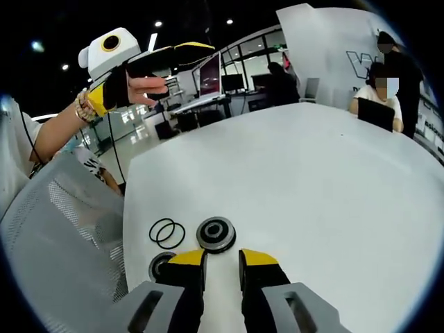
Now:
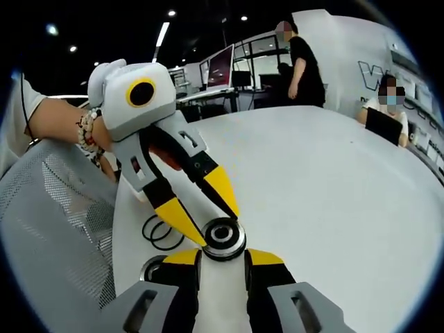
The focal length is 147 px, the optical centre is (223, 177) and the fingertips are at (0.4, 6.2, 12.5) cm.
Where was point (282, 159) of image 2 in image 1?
[272, 159]
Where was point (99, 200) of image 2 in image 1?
[107, 211]
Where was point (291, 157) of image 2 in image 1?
[281, 156]
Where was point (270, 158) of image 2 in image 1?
[261, 160]
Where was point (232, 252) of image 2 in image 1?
[223, 245]
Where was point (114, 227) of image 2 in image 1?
[124, 232]
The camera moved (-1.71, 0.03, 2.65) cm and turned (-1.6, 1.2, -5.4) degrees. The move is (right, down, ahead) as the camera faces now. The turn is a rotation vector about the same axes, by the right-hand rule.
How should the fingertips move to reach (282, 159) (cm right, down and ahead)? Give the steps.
Same point in image 1: (272, 159)
Lens distortion: too large to triangulate
Depth ≈ 25.7 cm
Right of the camera ≈ 11.1 cm
Down from the camera ≈ -3.4 cm
From the fingertips = (right, down, depth) - fingertips = (11.1, -3.4, 25.7) - (0.4, 6.2, 12.5) = (10.7, -9.6, 13.2) cm
Between the fingers? no
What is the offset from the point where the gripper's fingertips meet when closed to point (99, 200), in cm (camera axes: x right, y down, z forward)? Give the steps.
Same point in image 1: (107, 211)
Lens distortion: too large to triangulate
Depth ≈ 19.4 cm
Right of the camera ≈ -22.5 cm
Down from the camera ≈ 4.1 cm
From the fingertips = (right, down, depth) - fingertips = (-22.5, 4.1, 19.4) - (0.4, 6.2, 12.5) = (-22.9, -2.1, 6.9) cm
Between the fingers? no
